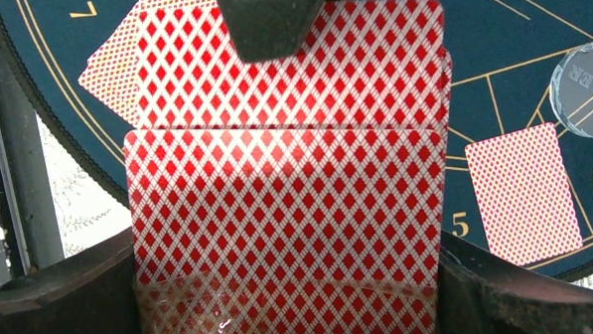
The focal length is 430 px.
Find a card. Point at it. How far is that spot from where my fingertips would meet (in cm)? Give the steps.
Where the fingertips would meet: pixel (283, 205), depth ≈ 14.9 cm
Card: pixel (518, 171), depth ≈ 28.4 cm
Forward = object depth - fingertip depth = 28.4 - 14.9 = 13.5 cm
Right of the fingertips ≈ 15.5 cm
Down from the fingertips ≈ -0.5 cm
Straight-line distance = sqrt(forward^2 + right^2 + down^2) = sqrt(13.5^2 + 15.5^2 + (-0.5)^2) = 20.6 cm
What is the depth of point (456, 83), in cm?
28.2
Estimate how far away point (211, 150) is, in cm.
8.5
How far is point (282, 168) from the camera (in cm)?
8.5
